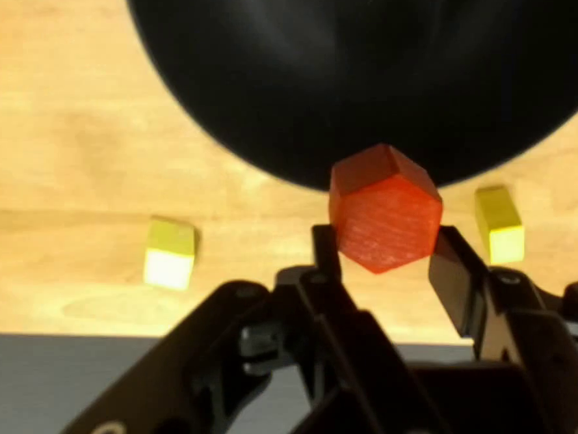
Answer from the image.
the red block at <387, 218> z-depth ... 15.5 cm
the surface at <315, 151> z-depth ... 21.2 cm
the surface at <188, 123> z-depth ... 26.6 cm
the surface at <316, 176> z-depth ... 20.4 cm
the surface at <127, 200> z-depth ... 30.8 cm
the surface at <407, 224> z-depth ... 15.6 cm
